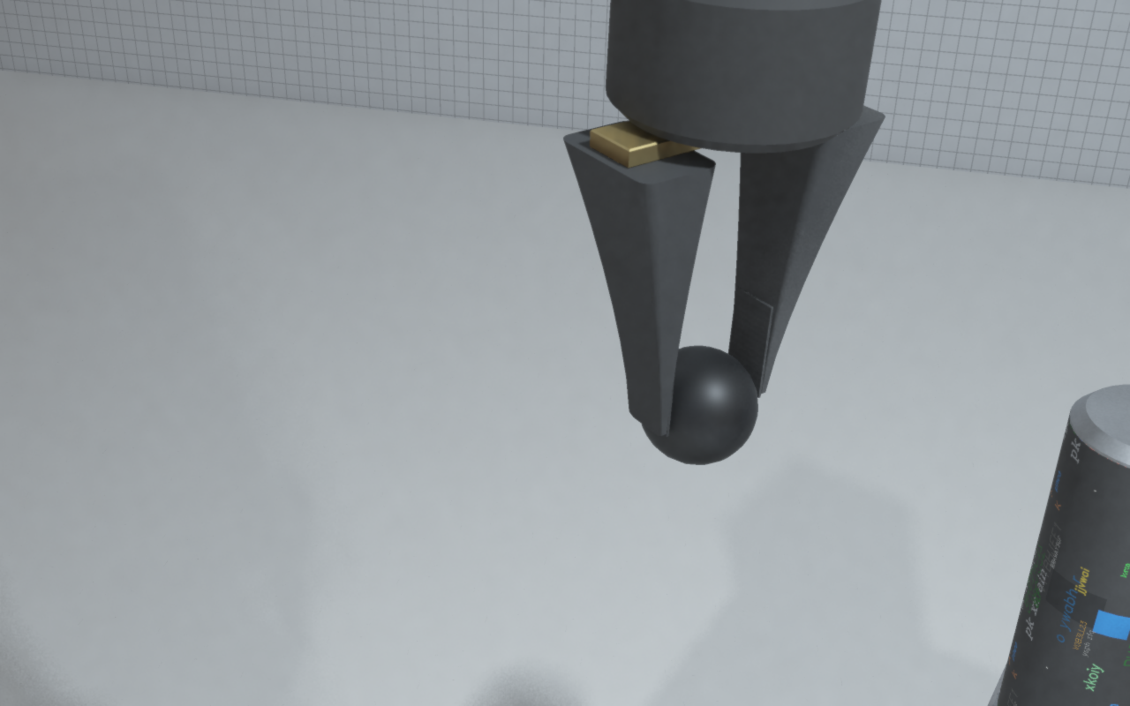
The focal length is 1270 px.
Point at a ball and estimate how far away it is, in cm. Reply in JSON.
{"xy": [708, 408], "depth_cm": 43.4}
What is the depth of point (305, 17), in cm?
384.6
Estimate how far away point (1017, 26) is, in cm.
336.4
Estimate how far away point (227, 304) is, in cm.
273.9
